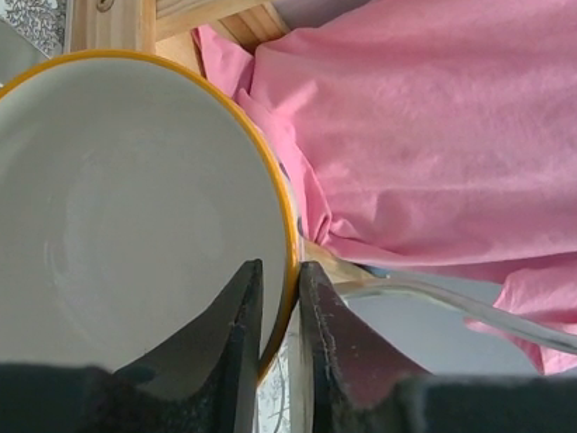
Which one is more distant from the lens: the point at <259, 238> or the point at <333, 328>?
point at <259, 238>
What is the distance between the camera and the point at <216, 347>, in inches? Number only.
3.1
What depth does the camera see the point at <54, 31> at, in inches? Number only.
11.4
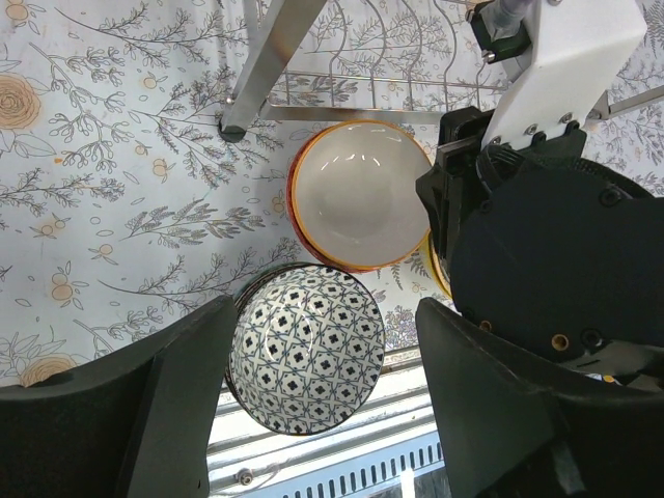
Which one is more distant from the lens: the point at <429, 141> or the point at <329, 175>?
point at <429, 141>
What is the distance between the camera and the point at <419, 95>, in inches? Number only.
16.2
What depth does the camera see the point at <530, 144> at, in inches? Number only.
7.8
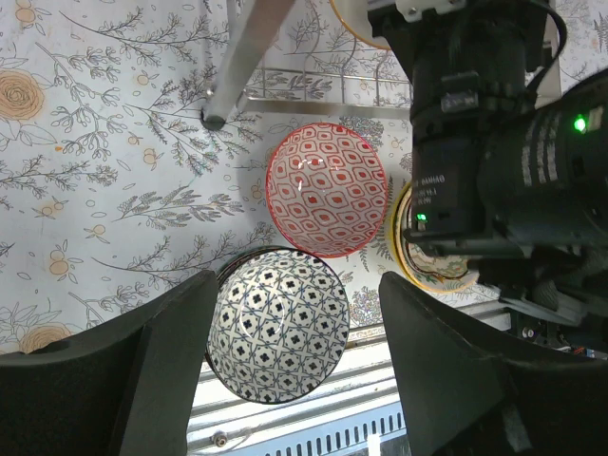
Which one is more distant from the lens: the point at <234, 73> or the point at <177, 403>?
point at <234, 73>
What is the distance between the camera and the point at <50, 59>, in inches? Number only.
11.6
What depth does the camera see the point at <348, 281> at, in inches? Number only.
15.3
